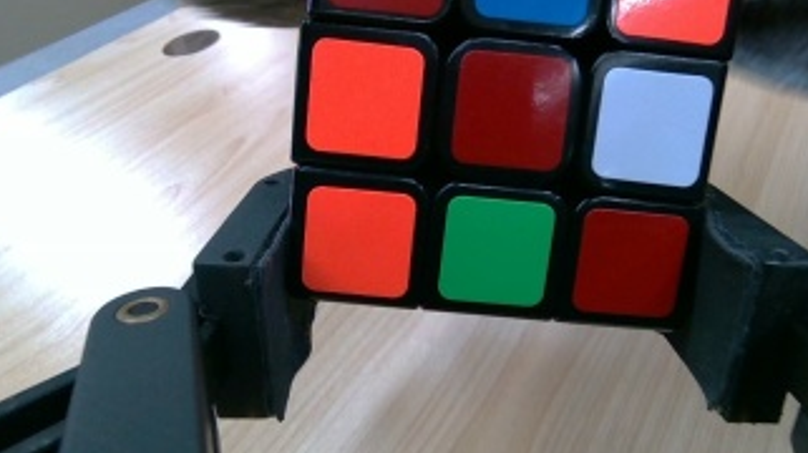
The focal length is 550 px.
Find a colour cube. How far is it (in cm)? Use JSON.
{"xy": [514, 46], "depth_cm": 8.0}
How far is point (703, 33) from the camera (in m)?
0.079
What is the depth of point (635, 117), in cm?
8.1
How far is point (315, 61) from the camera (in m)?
0.081
